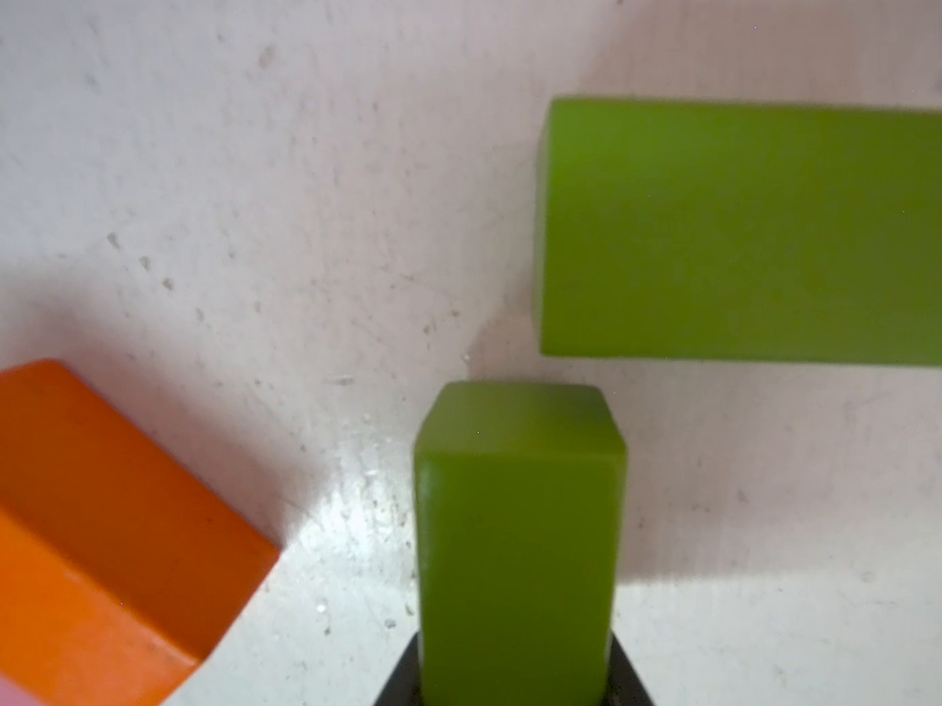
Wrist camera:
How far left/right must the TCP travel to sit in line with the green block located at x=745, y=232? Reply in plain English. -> Measured sideways from the fingers, the position of the green block located at x=745, y=232 is 3 cm to the right.
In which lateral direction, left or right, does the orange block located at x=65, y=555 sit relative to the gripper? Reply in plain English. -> With respect to the fingers, the orange block located at x=65, y=555 is located on the left.
